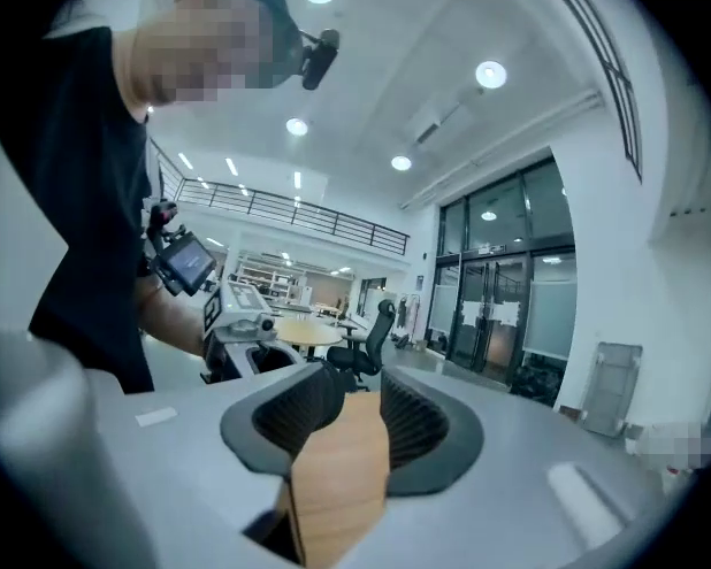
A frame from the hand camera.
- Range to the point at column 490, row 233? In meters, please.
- 2.950 m from the camera.
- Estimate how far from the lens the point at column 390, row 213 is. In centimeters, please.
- Around 500.0 cm.
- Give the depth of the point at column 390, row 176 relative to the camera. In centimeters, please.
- It's 423.1 cm away.
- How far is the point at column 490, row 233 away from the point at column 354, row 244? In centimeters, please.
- Somewhere around 317.7 cm.
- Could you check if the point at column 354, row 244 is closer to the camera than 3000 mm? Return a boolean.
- false
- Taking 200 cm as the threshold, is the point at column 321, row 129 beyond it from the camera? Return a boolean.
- true
